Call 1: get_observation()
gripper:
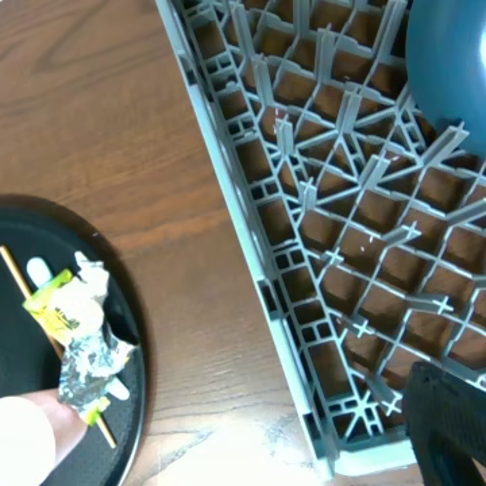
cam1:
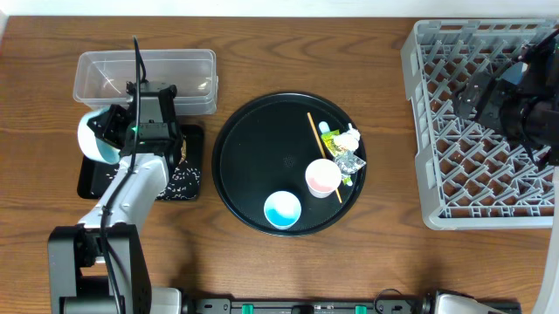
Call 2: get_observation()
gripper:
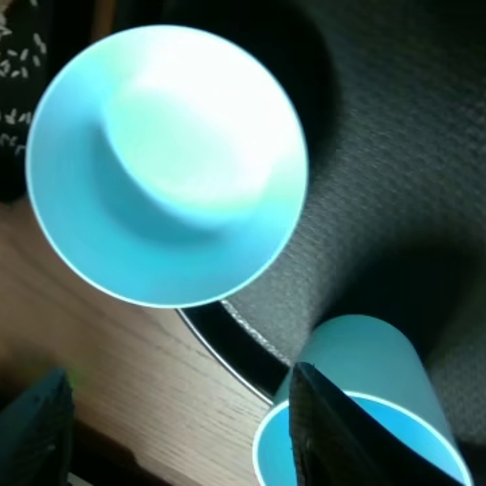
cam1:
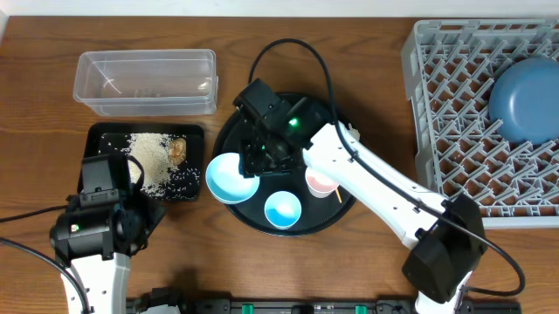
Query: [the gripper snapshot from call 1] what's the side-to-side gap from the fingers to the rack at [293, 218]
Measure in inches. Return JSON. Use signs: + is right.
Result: {"right_in": 3.9}
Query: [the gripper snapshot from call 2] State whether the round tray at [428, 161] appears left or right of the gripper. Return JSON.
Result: {"result": "right"}
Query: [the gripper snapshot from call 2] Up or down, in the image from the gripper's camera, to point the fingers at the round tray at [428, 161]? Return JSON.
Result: {"result": "up"}
